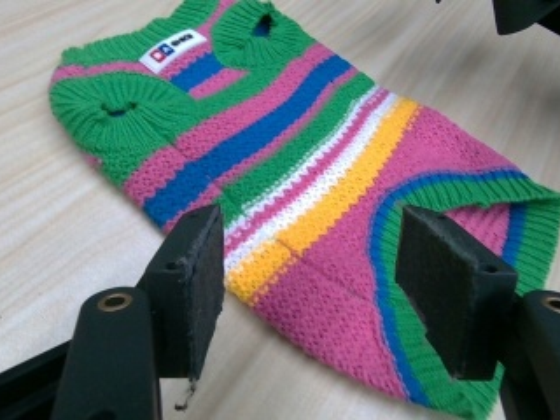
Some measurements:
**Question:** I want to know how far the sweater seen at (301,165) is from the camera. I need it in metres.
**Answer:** 0.190 metres

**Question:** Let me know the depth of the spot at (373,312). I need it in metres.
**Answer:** 0.159 metres

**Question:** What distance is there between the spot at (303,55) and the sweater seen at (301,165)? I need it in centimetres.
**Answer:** 8.6 centimetres

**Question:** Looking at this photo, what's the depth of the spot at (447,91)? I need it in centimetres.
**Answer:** 26.6 centimetres

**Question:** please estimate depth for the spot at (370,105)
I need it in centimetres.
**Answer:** 22.7 centimetres

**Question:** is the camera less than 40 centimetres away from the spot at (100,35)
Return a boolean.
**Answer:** true

